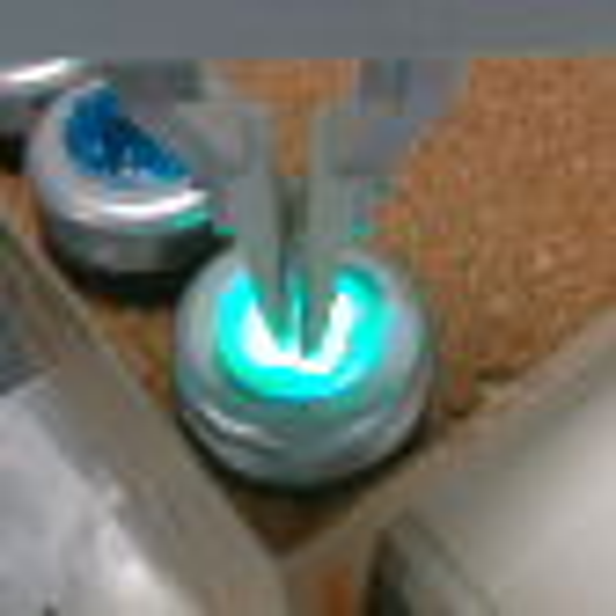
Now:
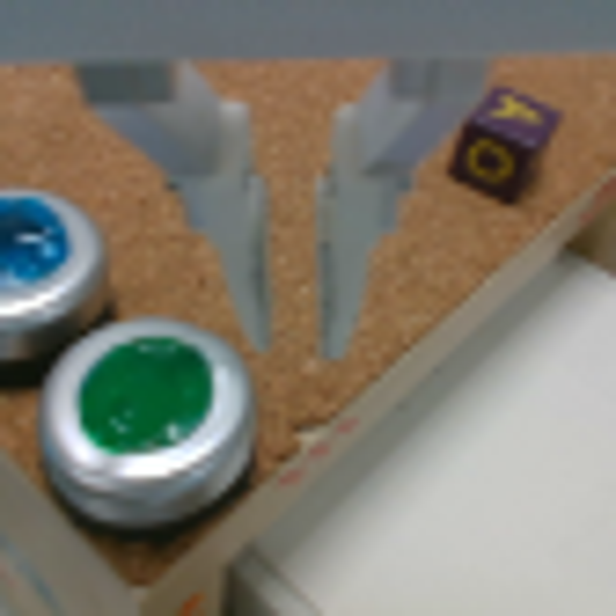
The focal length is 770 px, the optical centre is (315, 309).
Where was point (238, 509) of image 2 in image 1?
[402, 472]
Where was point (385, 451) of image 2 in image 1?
[570, 411]
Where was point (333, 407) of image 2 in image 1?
[525, 357]
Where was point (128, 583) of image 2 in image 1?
[267, 547]
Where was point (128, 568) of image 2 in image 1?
[267, 530]
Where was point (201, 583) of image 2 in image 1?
[350, 550]
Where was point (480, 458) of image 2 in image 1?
out of view
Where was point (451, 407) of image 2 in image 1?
out of view
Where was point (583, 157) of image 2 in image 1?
out of view
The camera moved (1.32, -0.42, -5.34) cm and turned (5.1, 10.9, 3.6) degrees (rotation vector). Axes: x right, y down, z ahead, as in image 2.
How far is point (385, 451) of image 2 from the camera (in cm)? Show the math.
Match in image 1: (570, 411)
Lens distortion: small
With the camera's turn undone = (570, 411) rotated by (-5.1, -10.9, -3.6) degrees = (426, 464)
Shift in x = 426 - 385 = 41 px
Pixels from centre = 426 - 315 = 111 px
Depth = (focal length * move right - pixels from centre * move ahead) / shift = (770 * 1.32 - 111 * (-5.34)) / 41 = (1016.4 - (-592.74)) / 41 = 1609.14 / 41 = 39.2 cm
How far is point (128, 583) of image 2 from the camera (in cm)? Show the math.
Match in image 1: (267, 547)
Lens distortion: small
With the camera's turn undone = (267, 547) rotated by (-5.1, -10.9, -3.6) degrees = (131, 640)
Shift in y = 640 - 583 = 57 px
Pixels from centre = 640 - 309 = 331 px
Depth = (focal length * move down - pixels from centre * move ahead) / shift = (770 * (-0.42) - 331 * (-5.34)) / 57 = (-323.4 - (-1767.54)) / 57 = 1444.14 / 57 = 25.3 cm
